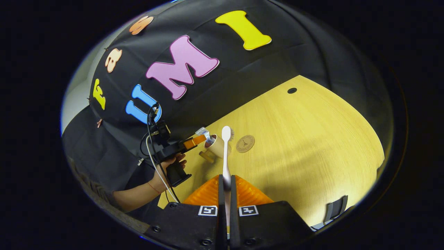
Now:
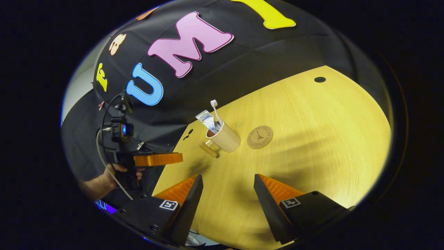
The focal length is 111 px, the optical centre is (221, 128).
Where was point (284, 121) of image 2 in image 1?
[263, 130]
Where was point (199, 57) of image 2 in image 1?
[192, 82]
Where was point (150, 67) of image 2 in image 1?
[148, 88]
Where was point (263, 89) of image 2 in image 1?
[246, 104]
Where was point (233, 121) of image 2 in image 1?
hidden
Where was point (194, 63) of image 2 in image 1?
[187, 86]
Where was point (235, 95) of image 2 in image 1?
[223, 112]
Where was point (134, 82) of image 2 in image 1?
[134, 103]
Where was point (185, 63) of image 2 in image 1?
[180, 86]
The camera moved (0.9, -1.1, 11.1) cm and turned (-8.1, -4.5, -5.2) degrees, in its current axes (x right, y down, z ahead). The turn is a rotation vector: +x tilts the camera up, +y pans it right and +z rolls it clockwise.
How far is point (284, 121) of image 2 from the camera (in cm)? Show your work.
Match in image 1: (263, 130)
Lens distortion: too large to triangulate
Depth by eye ≈ 30.2 cm
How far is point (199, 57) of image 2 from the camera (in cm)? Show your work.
Match in image 1: (192, 82)
Lens distortion: too large to triangulate
Depth by eye ≈ 41.9 cm
